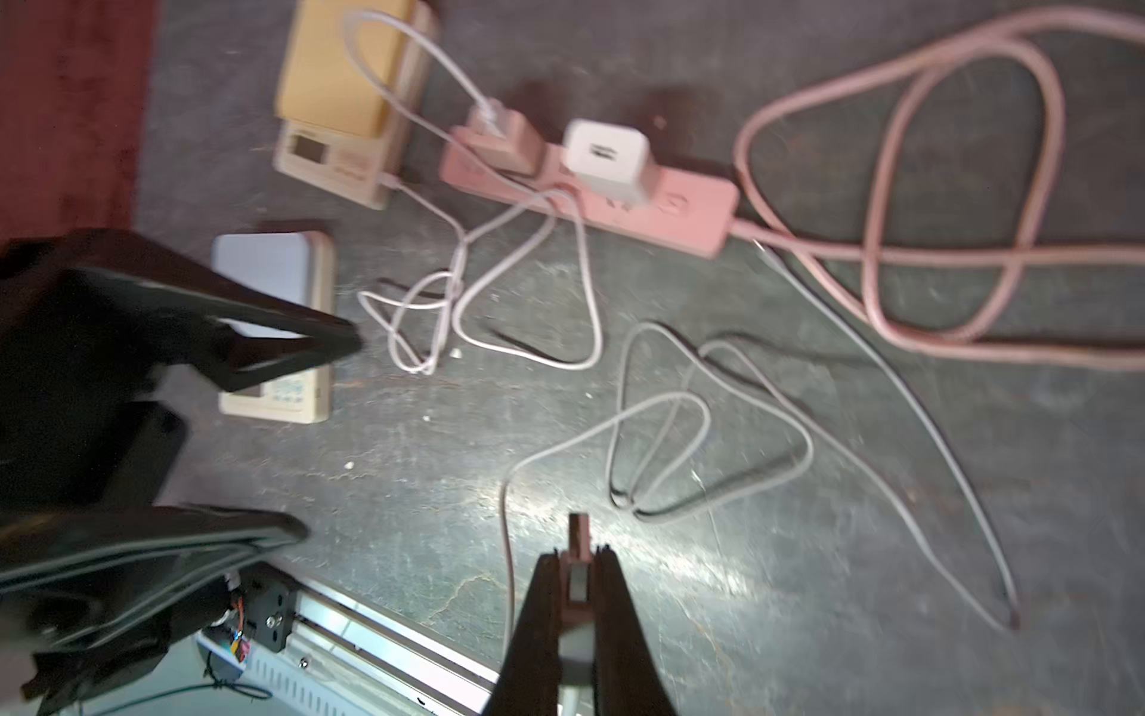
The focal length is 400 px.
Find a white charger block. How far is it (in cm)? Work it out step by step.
Location: (610, 159)
Endpoints: (564, 155), (648, 171)
Span in the image = √((648 - 564)² + (171 - 155)²) = 86 px
Real span ≈ 5.0 cm
Depth = focal length · real span / span in the image = 400 · 5.0 / 86 = 23.3 cm
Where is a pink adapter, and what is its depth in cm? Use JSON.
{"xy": [505, 144], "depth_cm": 26.6}
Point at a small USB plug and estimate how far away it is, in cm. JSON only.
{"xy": [578, 532], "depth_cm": 9.6}
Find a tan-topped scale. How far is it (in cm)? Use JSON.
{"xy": [340, 74], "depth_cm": 36.3}
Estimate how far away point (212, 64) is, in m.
0.475
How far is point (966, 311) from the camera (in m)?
0.242
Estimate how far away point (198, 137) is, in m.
0.479
